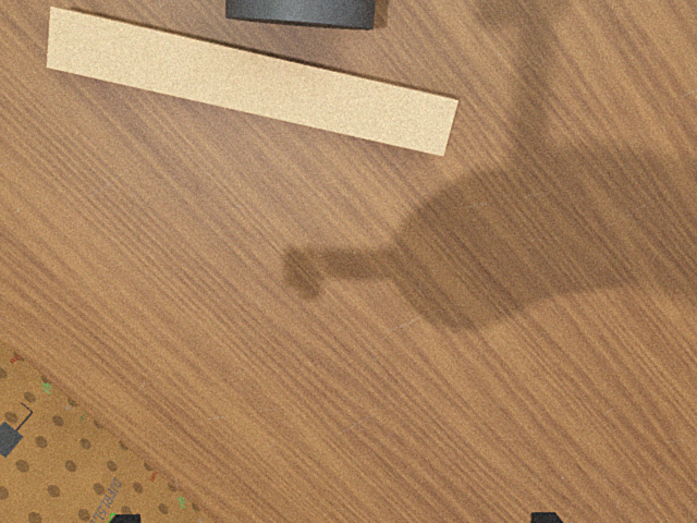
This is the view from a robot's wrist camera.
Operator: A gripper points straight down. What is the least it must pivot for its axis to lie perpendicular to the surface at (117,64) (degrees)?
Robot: 0 degrees.
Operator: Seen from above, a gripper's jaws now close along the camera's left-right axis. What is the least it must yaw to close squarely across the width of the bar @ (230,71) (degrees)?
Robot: 78 degrees.
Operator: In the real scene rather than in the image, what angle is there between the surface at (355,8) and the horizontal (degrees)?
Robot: 48 degrees.
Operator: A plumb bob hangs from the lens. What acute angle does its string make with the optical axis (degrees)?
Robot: 19 degrees.
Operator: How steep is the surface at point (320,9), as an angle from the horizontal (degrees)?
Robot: 17 degrees.
